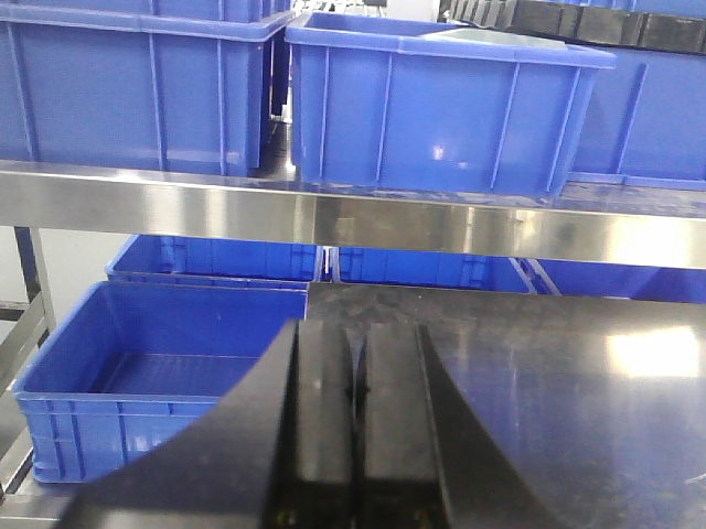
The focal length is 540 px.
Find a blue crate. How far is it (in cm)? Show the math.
Pixel: (400, 109)
Edges: (294, 95), (581, 122)
Size in the image = √((581 − 294)² + (122 − 95)²) = 288 px
Real size ≈ 31.9 cm
Depth = focal length × real size ÷ size in the image = 540 × 31.9 ÷ 288 = 59.8 cm
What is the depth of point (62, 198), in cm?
56.0
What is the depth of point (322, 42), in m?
0.556
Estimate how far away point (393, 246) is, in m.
0.587
